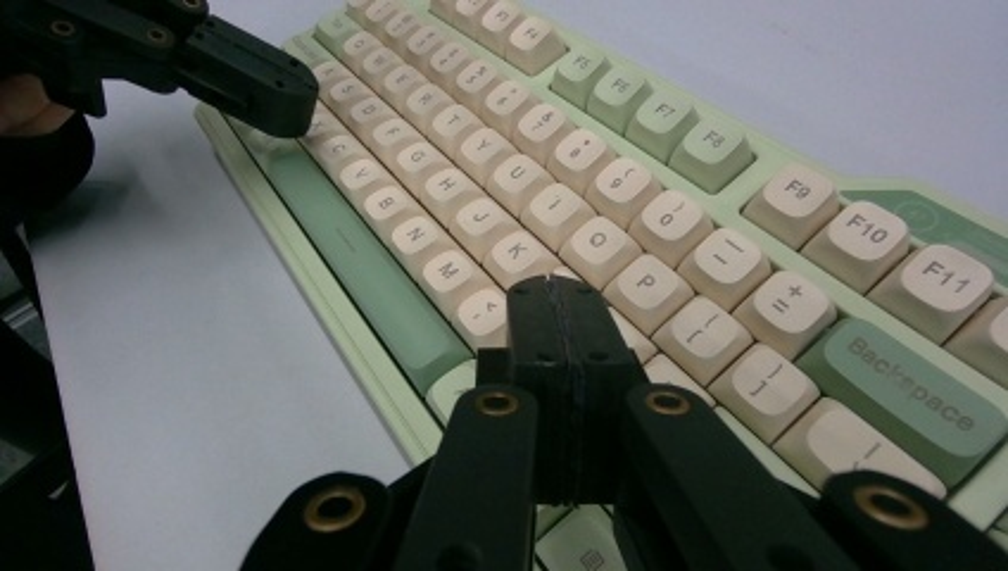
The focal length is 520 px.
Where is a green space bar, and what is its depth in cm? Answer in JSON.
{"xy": [424, 346], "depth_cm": 14.4}
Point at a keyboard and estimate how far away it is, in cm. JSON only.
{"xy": [505, 160], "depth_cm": 17.2}
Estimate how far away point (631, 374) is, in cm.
7.5
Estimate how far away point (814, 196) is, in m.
0.135
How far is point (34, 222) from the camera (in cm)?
25.0
